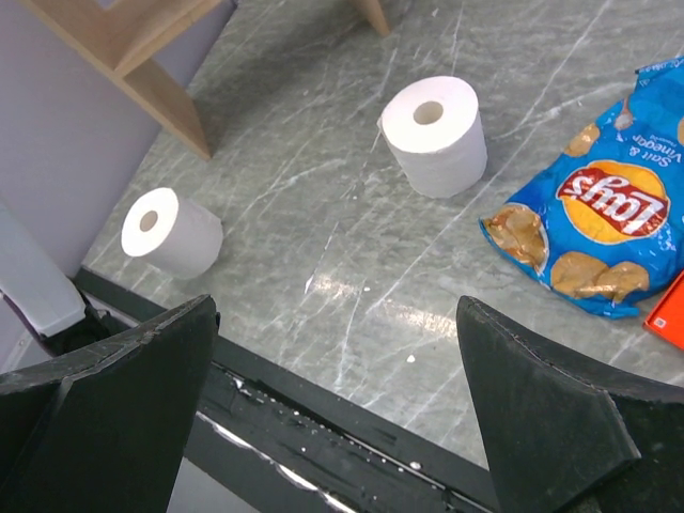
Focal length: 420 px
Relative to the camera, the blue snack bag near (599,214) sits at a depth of 442 millimeters.
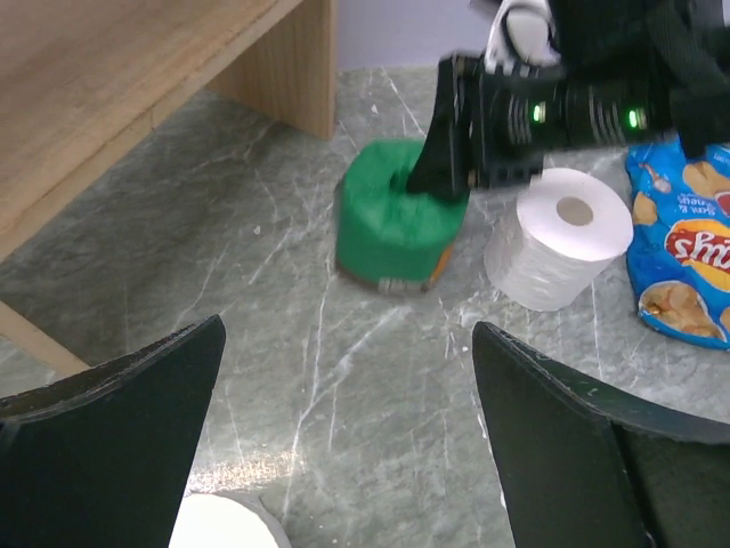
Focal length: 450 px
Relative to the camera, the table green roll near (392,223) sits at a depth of 364 millimeters.
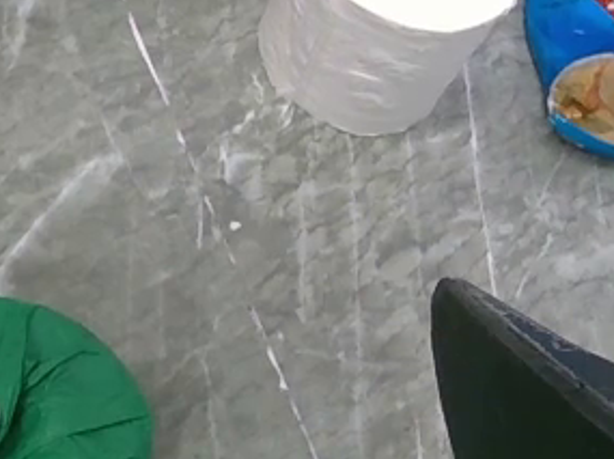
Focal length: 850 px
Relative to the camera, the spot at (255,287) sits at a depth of 426 millimeters.
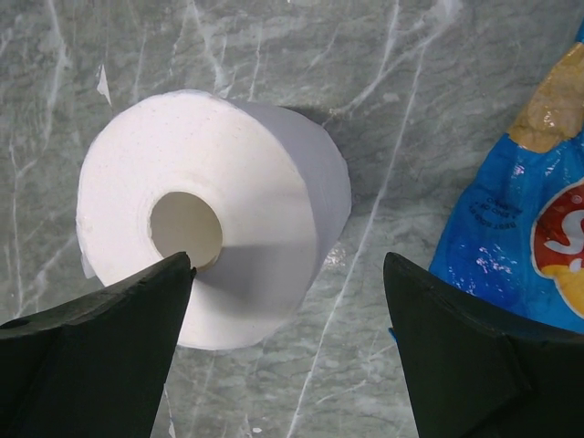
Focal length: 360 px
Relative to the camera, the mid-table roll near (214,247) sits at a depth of 150 millimeters.
